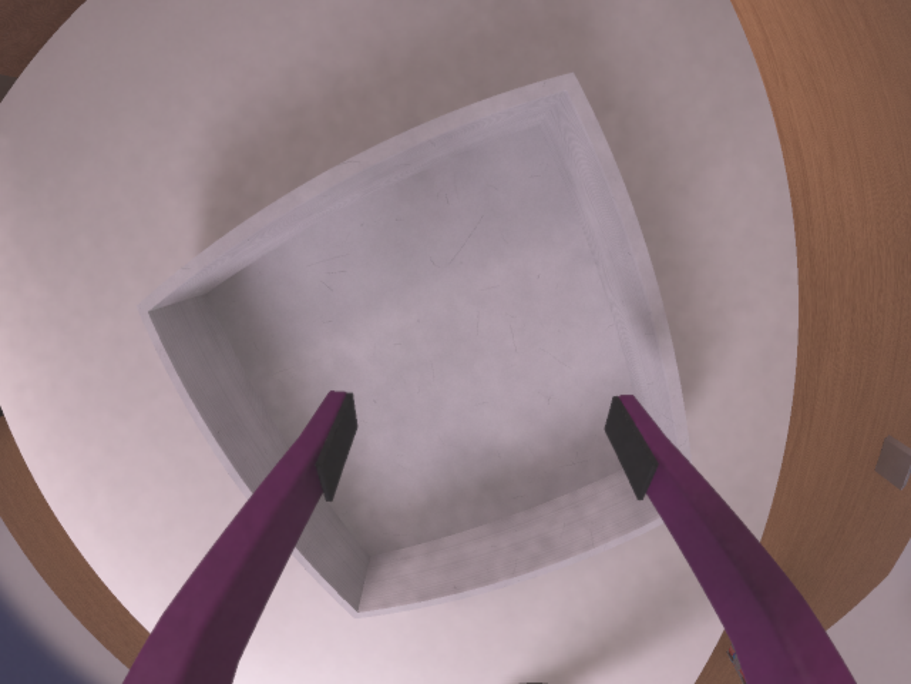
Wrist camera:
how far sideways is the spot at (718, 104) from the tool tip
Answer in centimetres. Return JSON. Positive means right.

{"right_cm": 12.3}

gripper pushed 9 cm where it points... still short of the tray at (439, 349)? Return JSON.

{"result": false}

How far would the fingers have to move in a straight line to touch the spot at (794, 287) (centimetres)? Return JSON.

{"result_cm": 20.1}

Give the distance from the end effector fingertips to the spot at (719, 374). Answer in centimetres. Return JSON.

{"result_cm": 14.3}

